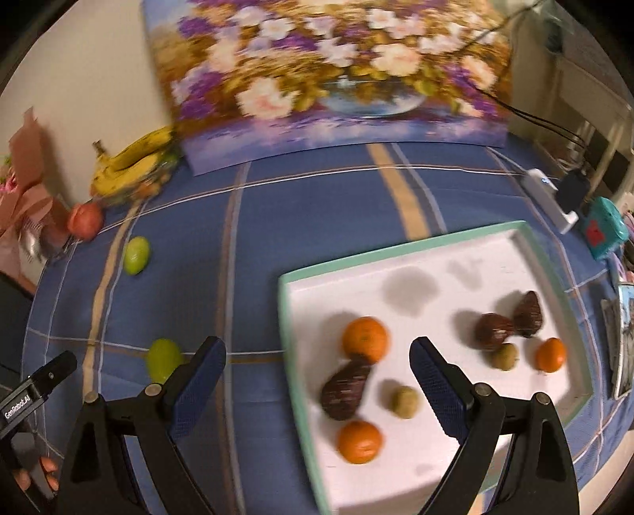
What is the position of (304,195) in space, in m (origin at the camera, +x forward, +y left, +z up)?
(0.286, 0.014, 0.093)

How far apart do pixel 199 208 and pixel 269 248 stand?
0.448 feet

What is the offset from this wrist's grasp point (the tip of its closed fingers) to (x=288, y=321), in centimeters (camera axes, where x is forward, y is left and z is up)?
(5.9, 2.3, -0.3)

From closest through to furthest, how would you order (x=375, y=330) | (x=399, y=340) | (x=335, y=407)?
(x=335, y=407), (x=375, y=330), (x=399, y=340)

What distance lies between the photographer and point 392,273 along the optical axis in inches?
8.75

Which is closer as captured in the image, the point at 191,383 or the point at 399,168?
the point at 191,383

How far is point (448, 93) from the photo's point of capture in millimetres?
263

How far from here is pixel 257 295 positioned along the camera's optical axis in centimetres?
22.8

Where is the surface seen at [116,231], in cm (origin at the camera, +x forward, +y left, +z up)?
(31.7, 35.2, 7.0)

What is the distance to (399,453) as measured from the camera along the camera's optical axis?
144mm

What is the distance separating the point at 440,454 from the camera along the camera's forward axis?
13.6cm

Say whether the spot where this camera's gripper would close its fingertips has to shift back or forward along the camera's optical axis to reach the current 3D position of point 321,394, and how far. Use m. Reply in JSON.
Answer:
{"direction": "forward", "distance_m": 0.025}

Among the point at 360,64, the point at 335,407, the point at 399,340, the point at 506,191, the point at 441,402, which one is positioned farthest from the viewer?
the point at 506,191

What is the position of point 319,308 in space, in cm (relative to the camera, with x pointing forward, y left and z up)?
(21.4, -0.3, -3.3)

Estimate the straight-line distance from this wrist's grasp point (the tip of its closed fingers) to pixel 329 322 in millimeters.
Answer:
78

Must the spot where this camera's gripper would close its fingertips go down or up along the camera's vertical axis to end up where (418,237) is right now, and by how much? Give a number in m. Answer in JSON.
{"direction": "up", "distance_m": 0.073}

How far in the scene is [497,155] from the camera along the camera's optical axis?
12.29 inches

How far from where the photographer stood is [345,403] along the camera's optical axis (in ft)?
0.478

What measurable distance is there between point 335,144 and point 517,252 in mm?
299

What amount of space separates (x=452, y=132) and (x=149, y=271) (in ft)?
1.662

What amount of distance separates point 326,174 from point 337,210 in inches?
2.79

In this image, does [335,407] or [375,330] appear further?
[375,330]

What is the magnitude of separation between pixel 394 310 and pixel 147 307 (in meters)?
0.269

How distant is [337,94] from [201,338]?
13.90 inches

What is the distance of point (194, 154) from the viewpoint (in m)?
0.323

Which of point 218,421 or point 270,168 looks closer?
point 218,421

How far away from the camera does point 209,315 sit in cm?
22.3
